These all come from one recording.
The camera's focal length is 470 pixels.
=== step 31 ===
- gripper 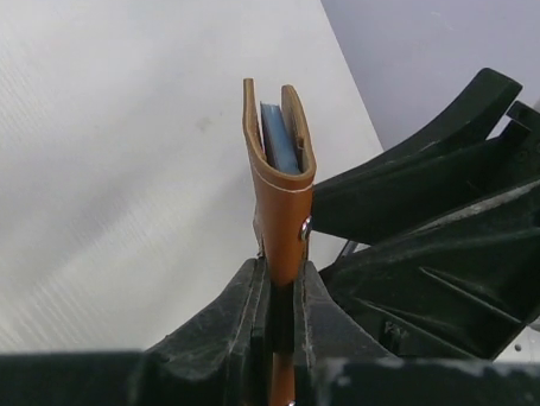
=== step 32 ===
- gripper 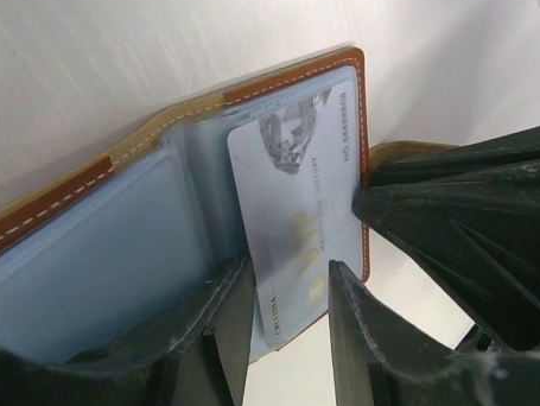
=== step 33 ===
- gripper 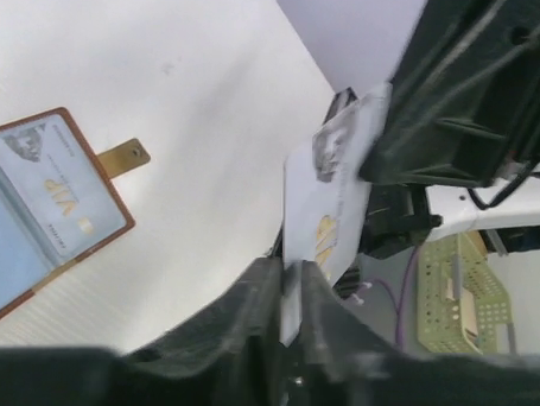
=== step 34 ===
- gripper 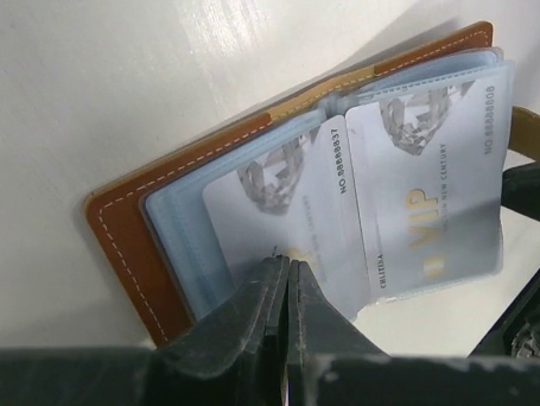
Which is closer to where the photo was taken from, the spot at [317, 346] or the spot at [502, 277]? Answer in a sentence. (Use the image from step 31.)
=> Between the spot at [317, 346] and the spot at [502, 277], the one that comes first in depth is the spot at [317, 346].
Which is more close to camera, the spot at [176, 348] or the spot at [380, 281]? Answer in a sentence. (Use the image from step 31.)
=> Looking at the spot at [176, 348] and the spot at [380, 281], the camera sits closer to the spot at [176, 348].
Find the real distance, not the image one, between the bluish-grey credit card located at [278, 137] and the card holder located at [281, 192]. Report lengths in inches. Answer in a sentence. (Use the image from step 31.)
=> The estimated distance from the card holder located at [281, 192] to the bluish-grey credit card located at [278, 137] is 0.9in.
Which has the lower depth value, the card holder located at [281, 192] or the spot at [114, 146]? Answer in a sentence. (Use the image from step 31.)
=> Of the card holder located at [281, 192] and the spot at [114, 146], the camera is closer to the card holder located at [281, 192].
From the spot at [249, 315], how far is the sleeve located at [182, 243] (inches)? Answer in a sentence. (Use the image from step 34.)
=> The sleeve located at [182, 243] lies at a distance from the spot at [249, 315] of about 1.8in.
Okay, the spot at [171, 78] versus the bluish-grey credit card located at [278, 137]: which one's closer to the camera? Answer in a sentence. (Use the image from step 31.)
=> Of the spot at [171, 78] and the bluish-grey credit card located at [278, 137], the camera is closer to the bluish-grey credit card located at [278, 137].
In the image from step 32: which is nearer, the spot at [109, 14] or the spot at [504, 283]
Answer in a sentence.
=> Comparing the spot at [109, 14] and the spot at [504, 283], the smaller distance from the camera belongs to the spot at [109, 14].
